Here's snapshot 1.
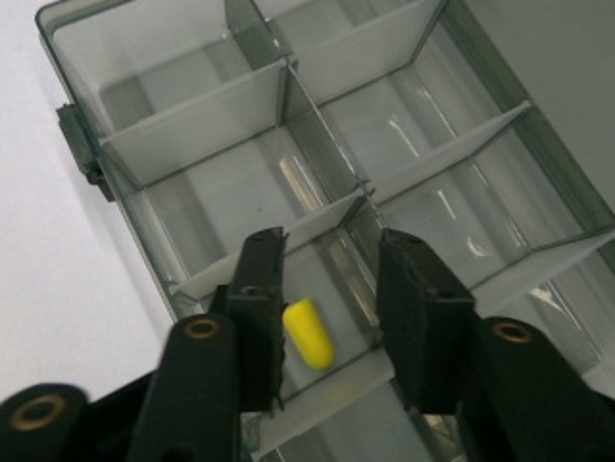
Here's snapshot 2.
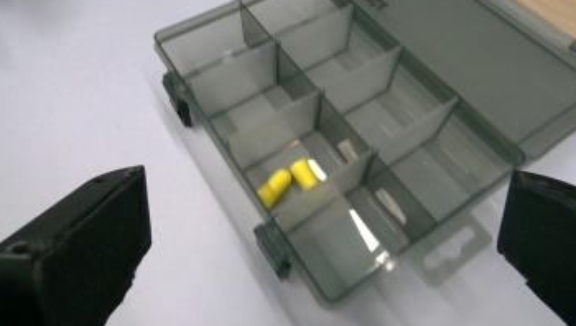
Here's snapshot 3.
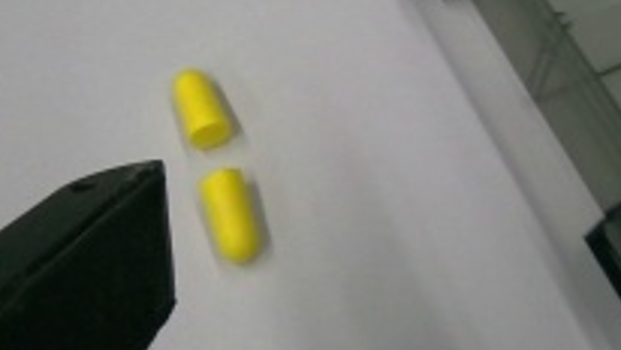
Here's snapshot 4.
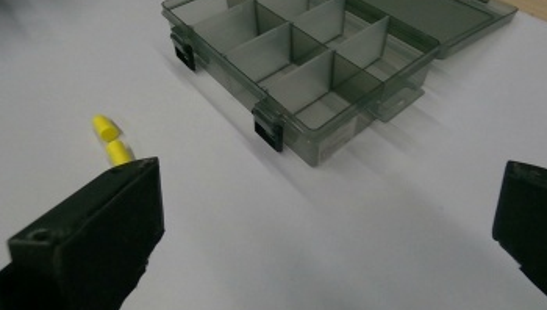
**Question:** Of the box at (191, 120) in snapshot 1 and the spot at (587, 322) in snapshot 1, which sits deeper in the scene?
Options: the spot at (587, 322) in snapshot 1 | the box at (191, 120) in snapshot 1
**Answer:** the spot at (587, 322) in snapshot 1

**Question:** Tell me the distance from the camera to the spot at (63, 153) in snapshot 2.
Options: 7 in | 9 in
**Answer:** 9 in

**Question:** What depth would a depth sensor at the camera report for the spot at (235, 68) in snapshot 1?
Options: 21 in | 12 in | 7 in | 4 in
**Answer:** 7 in

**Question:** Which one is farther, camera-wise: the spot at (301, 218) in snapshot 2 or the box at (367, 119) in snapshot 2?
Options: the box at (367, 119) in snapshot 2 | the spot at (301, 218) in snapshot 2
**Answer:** the box at (367, 119) in snapshot 2

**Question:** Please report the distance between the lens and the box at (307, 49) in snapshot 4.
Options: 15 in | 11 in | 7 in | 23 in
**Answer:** 11 in

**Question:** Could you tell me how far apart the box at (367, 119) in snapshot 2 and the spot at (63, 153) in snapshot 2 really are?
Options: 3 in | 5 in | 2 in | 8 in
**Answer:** 8 in

